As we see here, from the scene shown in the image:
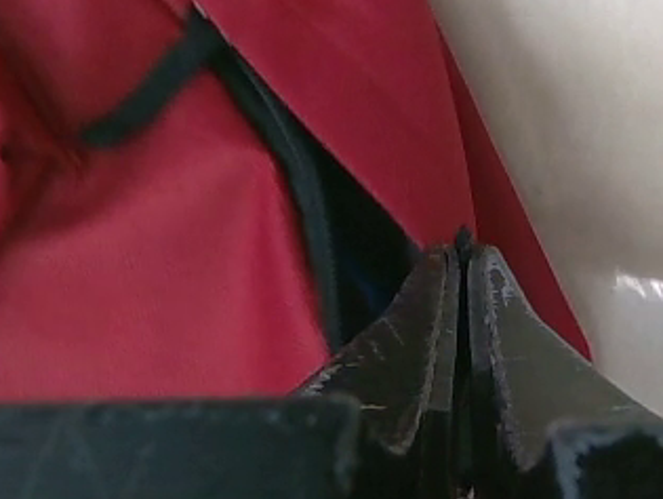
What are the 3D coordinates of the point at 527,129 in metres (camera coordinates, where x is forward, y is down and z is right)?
(0.215, -0.032, 0.052)

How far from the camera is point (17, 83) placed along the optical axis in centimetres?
20.3

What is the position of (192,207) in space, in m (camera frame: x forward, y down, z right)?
(0.196, -0.010, -0.031)

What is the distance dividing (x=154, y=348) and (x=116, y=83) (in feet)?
0.21

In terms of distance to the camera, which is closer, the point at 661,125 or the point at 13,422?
the point at 13,422

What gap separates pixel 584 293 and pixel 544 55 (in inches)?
2.55

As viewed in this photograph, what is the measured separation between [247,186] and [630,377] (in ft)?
0.37

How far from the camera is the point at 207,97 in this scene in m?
0.20

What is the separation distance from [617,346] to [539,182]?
4.9 centimetres

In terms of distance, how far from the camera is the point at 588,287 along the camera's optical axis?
217 millimetres

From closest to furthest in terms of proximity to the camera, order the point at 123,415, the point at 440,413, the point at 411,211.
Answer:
the point at 123,415, the point at 440,413, the point at 411,211

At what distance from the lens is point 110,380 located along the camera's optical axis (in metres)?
0.20

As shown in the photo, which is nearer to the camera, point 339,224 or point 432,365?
point 432,365

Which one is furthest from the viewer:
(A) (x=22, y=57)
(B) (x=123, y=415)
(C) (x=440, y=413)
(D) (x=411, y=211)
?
(A) (x=22, y=57)

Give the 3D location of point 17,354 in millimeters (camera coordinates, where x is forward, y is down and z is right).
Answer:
(200, 23, -68)

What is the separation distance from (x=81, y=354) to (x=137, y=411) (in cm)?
16.9

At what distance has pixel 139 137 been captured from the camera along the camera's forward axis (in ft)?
0.66

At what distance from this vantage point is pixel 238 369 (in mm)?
193

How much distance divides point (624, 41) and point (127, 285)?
133 millimetres

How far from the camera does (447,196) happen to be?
17.9 centimetres

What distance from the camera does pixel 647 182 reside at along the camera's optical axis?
203 millimetres

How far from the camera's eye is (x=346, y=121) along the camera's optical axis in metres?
0.18

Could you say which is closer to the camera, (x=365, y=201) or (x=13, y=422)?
(x=13, y=422)
